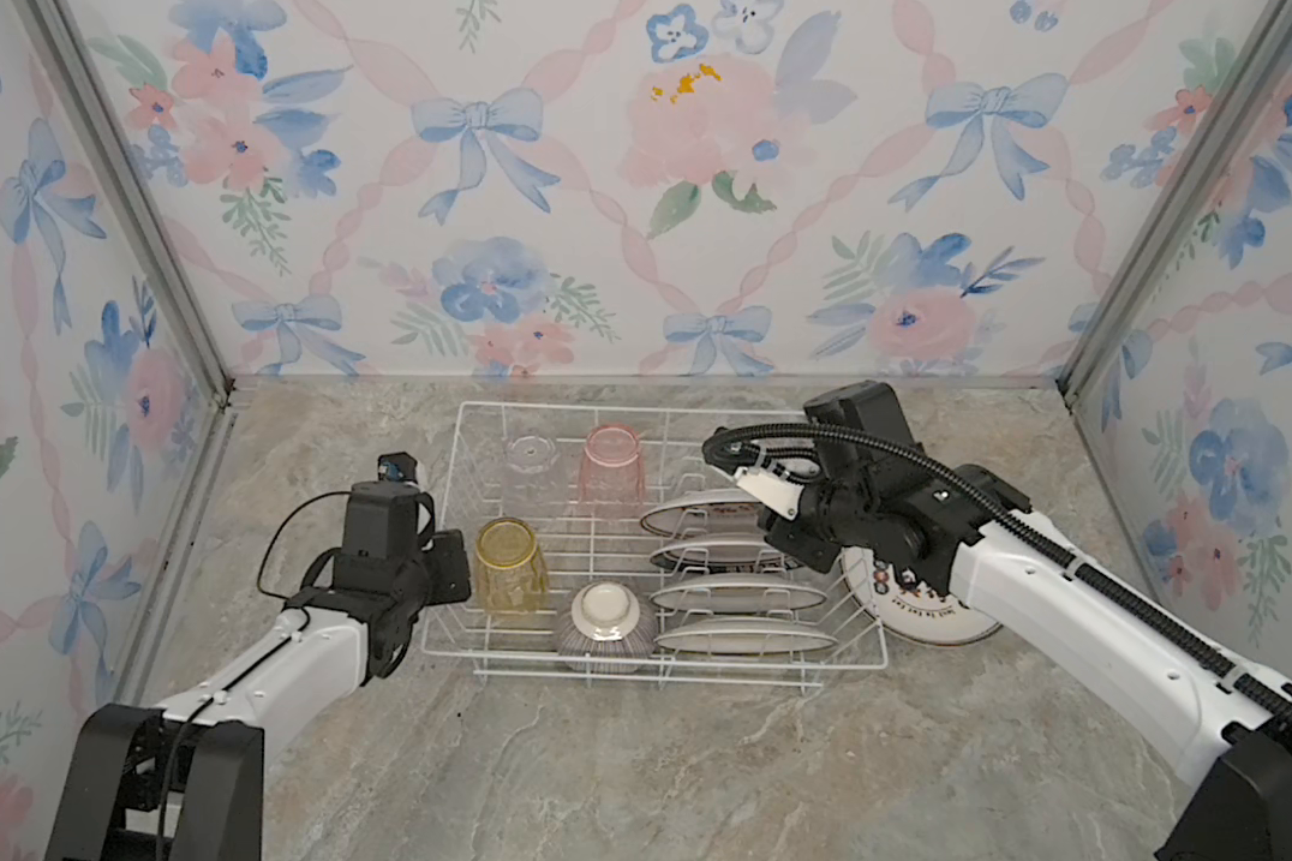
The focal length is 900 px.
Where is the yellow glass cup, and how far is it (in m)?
(514, 569), 0.917 m
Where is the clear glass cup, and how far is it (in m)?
(533, 450), 1.018 m
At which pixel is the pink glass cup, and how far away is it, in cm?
(616, 483), 101.8 cm
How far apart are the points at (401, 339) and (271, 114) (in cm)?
33.4
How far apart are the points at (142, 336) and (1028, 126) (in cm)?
105.3
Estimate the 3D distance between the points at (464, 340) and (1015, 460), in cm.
73.9
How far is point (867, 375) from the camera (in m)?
1.27
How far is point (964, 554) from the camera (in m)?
0.57
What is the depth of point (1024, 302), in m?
1.17
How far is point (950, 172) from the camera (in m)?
1.03
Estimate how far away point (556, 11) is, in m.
0.90
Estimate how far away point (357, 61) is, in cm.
93.2
